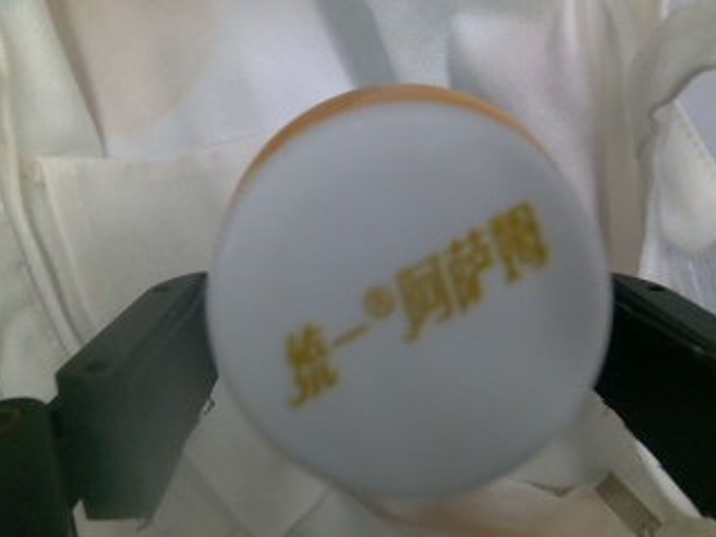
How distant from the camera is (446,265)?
68 mm

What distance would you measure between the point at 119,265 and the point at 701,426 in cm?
17.5

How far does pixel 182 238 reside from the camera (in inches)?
7.83

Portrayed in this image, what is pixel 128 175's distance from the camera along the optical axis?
192mm

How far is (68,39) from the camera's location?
20.0 centimetres

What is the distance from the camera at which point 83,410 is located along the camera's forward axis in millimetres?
66

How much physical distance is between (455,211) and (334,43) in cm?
15.6

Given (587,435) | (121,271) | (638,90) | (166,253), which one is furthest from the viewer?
(166,253)

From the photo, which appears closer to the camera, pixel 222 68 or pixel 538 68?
pixel 538 68

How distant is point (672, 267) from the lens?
193 mm

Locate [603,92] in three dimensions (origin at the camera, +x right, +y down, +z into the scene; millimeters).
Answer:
(62, -44, 122)

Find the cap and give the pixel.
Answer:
(406,291)

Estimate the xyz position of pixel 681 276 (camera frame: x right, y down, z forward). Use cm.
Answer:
(12.8, 0.3, 19.3)

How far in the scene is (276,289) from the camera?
0.226 feet

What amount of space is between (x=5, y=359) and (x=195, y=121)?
116mm

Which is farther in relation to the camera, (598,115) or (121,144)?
(121,144)

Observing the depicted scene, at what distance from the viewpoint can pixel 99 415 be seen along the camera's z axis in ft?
0.216

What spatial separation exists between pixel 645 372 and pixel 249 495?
0.386 ft
